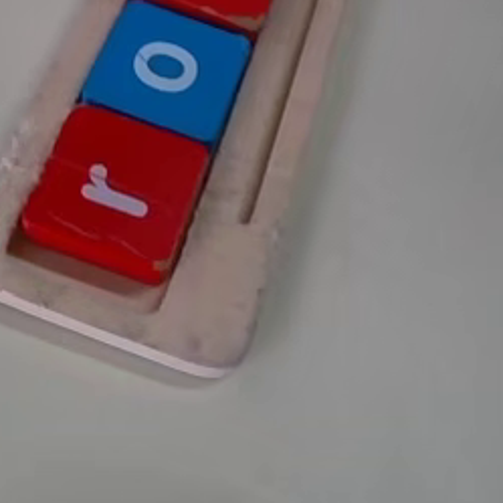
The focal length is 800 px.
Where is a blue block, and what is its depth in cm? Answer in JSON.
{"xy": [170, 71], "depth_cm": 18.2}
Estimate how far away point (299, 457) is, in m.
0.150
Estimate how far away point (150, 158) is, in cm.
16.9
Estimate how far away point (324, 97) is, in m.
0.193
